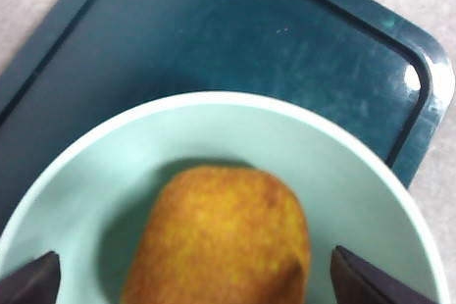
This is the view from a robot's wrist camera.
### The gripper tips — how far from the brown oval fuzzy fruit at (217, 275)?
0.6 centimeters

